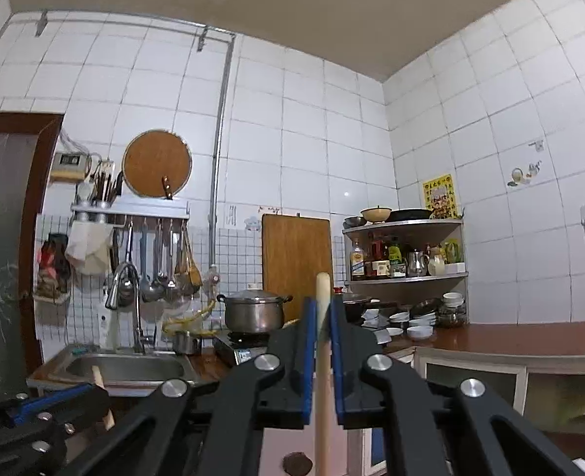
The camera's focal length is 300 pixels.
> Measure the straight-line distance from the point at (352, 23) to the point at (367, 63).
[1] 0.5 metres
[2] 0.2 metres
1
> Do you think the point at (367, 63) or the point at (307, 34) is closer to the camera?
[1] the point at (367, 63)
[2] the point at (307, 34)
2
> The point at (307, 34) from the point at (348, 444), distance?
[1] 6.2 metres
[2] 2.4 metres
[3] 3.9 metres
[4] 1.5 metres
2
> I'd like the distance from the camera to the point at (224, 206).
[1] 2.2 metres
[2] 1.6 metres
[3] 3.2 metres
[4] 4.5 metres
2
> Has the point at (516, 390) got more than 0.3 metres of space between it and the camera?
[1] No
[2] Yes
2
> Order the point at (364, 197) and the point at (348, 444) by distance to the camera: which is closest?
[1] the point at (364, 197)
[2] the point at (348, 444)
2
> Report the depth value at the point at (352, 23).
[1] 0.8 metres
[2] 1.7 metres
2
